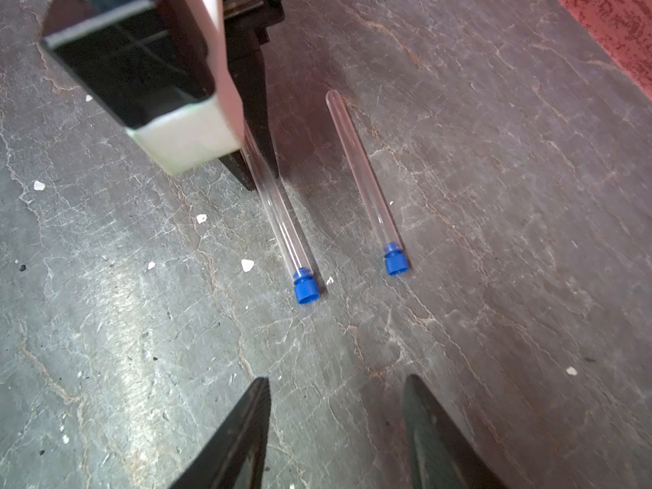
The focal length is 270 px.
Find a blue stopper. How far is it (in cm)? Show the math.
Pixel: (306, 287)
Edge pixels: (301, 268), (309, 302)
Size in pixels = √((309 − 301)² + (302 − 268)²) = 35 px
Real size ≈ 2.2 cm
Distance from the camera = focal length × real size / size in pixels = 270 × 2.2 / 35 = 17.0 cm
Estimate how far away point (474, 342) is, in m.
0.20
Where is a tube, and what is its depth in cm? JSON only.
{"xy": [396, 260], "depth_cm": 19.4}
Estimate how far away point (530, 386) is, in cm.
18.9
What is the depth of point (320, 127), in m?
0.24
